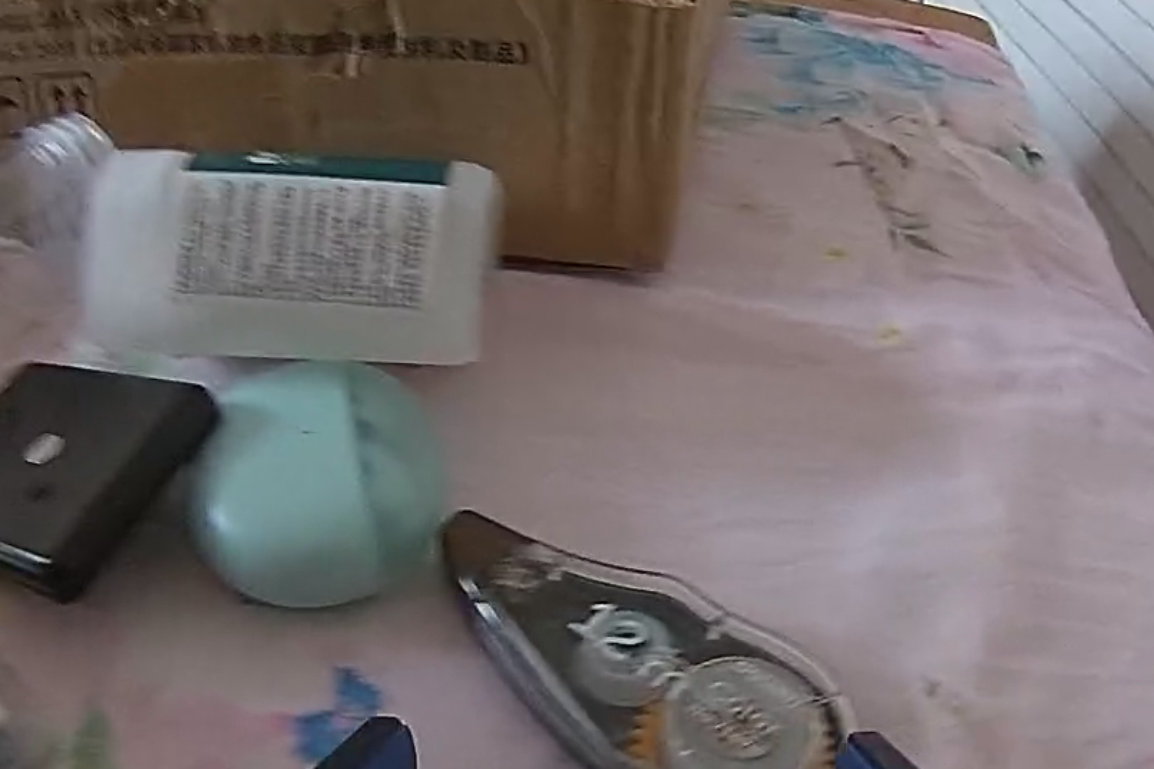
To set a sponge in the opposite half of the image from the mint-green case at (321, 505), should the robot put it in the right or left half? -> right
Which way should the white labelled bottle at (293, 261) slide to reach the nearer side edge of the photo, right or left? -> left
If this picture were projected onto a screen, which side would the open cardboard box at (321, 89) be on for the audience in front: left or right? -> left
